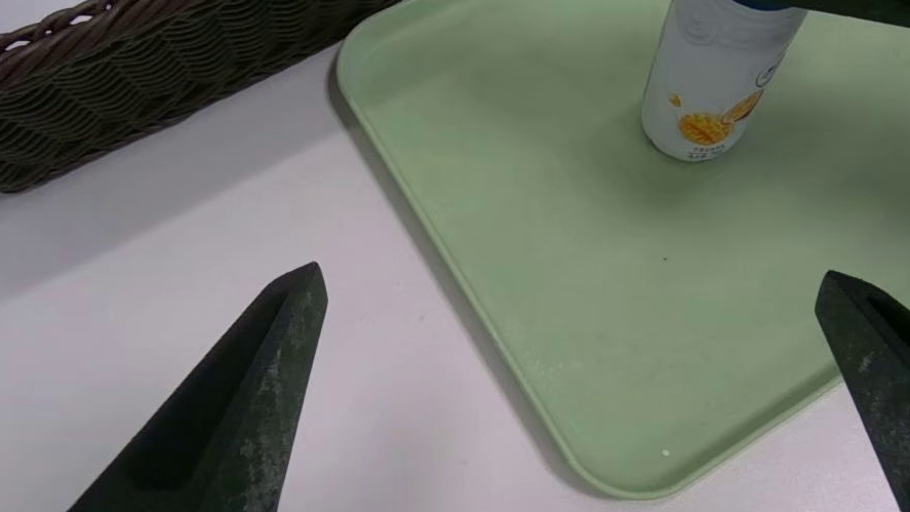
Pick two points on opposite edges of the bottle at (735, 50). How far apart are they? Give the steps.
Actual size: about 4.7 cm
Endpoints: (663, 25), (779, 65)
Size in pixels = sqrt((779 - 663)^2 + (65 - 25)^2) = 123 px
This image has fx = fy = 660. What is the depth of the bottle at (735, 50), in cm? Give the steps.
Distance from the camera = focal length * actual size / size in pixels = 660 * 4.7 / 123 = 25.2 cm
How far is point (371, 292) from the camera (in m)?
0.303
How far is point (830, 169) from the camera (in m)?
0.321
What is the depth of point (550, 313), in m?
0.298
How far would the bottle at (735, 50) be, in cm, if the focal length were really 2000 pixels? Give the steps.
Distance from the camera = focal length * actual size / size in pixels = 2000 * 4.7 / 123 = 76.4 cm
